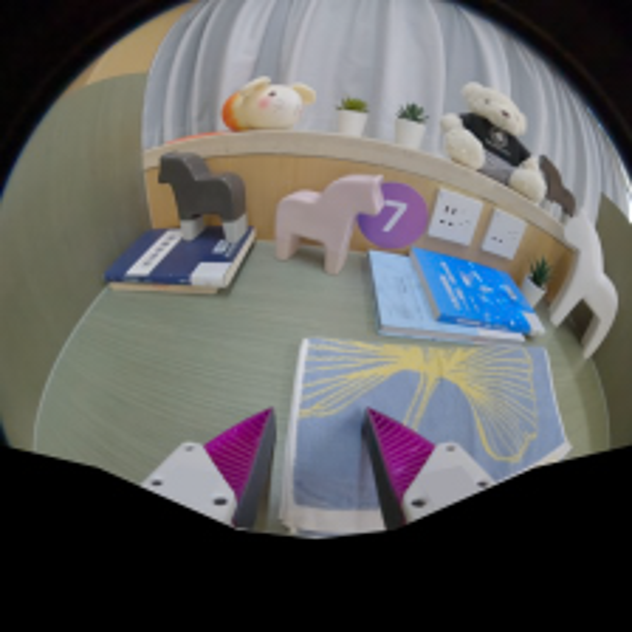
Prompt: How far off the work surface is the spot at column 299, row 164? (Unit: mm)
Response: 143 mm

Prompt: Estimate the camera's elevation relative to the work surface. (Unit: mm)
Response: 203 mm

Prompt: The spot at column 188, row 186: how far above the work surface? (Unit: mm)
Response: 127 mm

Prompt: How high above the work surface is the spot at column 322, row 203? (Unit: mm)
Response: 104 mm

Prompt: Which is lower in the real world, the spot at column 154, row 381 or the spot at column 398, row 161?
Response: the spot at column 154, row 381

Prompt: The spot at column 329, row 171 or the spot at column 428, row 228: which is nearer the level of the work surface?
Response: the spot at column 428, row 228

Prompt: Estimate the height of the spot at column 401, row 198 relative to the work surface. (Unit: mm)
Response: 110 mm

